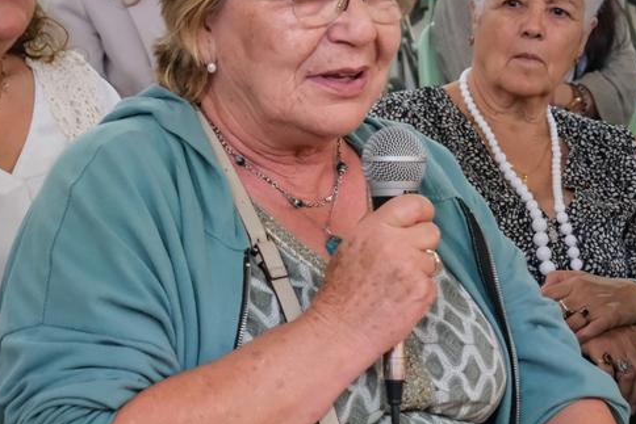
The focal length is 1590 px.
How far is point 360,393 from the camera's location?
1633mm

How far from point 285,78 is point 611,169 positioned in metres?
1.23

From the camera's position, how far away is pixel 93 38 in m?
3.65

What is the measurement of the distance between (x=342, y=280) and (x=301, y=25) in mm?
300

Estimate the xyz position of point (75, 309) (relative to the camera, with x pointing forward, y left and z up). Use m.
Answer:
(1.56, 0.23, -0.09)

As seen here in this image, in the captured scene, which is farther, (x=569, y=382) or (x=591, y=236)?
(x=591, y=236)

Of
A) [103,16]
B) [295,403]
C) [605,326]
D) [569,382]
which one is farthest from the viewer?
[103,16]

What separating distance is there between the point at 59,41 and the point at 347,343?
136cm

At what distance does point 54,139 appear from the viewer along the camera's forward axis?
2.57 m

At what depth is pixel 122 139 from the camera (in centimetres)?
166

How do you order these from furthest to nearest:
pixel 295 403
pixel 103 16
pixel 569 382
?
pixel 103 16 → pixel 569 382 → pixel 295 403

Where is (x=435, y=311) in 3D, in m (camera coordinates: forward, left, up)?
(1.75, -0.13, -0.11)

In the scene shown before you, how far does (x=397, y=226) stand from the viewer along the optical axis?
1589 mm

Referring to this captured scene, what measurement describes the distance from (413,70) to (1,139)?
2443 mm

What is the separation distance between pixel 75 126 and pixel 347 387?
3.69ft

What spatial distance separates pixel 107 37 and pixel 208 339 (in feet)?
6.96

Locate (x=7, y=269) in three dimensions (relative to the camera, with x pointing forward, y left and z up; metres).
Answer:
(1.65, 0.31, -0.06)

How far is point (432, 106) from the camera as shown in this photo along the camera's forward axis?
2.82 m

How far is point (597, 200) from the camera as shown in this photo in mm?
2767

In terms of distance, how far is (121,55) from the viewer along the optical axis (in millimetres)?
3624

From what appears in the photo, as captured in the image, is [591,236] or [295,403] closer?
[295,403]

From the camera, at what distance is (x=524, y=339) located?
1843mm

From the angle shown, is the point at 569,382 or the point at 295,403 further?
the point at 569,382
